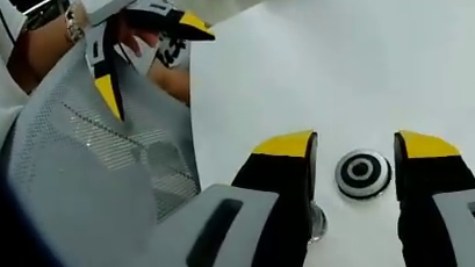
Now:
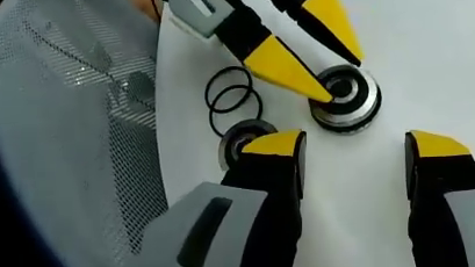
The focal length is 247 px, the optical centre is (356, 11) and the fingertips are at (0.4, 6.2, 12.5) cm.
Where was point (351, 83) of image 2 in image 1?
[367, 164]
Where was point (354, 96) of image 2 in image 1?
[370, 174]
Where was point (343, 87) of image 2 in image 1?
[361, 168]
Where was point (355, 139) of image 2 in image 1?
[372, 204]
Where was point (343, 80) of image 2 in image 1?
[361, 163]
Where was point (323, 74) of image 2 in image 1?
[345, 158]
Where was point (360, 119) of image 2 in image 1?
[375, 189]
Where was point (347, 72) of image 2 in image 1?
[364, 156]
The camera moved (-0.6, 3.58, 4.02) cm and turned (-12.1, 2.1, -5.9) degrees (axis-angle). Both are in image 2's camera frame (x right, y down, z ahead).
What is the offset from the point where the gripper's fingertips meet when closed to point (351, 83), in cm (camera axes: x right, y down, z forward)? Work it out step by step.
Match in image 1: (367, 164)
Lens distortion: too large to triangulate
Depth ≈ 13.9 cm
Right of the camera = (x - centre x) * depth / focal length = (351 - 356) * 13.9 / 247 = -0.3 cm
Down from the camera = (y - centre y) * depth / focal length = (83 - 11) * 13.9 / 247 = 4.1 cm
From the fingertips = (right, down, depth) - fingertips = (-0.3, 4.1, 13.9) - (0.4, 6.2, 12.5) = (-0.7, -2.1, 1.4) cm
Would closing now pinch that exact spot? no
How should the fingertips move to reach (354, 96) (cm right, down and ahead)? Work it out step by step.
Match in image 1: (370, 174)
Lens distortion: too large to triangulate
Depth ≈ 13.2 cm
Right of the camera ≈ -0.1 cm
Down from the camera ≈ 4.8 cm
From the fingertips = (right, down, depth) - fingertips = (-0.1, 4.8, 13.2) - (0.4, 6.2, 12.5) = (-0.5, -1.4, 0.7) cm
Would closing now pinch that exact spot? maybe
